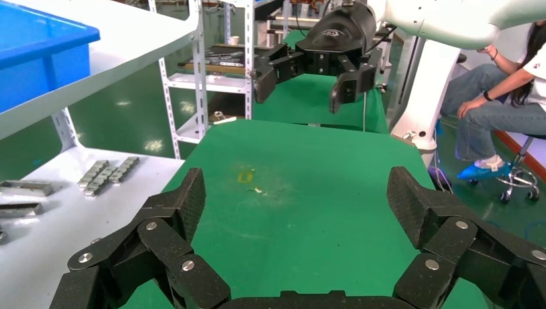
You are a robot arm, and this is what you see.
Input: What's the z-distance of point (327, 167) from the camera?
A) 2.4 ft
B) 1.6 ft
Output: A)
Input: I need to know: is point (16, 172) over 20 ft from the camera?
A) Yes
B) No
Output: B)
Input: What distance separates point (105, 121) from the camera?
A) 23.5 ft
B) 39.0 ft
C) 14.2 ft
D) 8.6 ft
Output: D)
Input: Estimate how far from the lens point (77, 242) is.
A) 0.3 ft
B) 1.1 ft
C) 0.6 ft
D) 2.1 ft
Output: D)
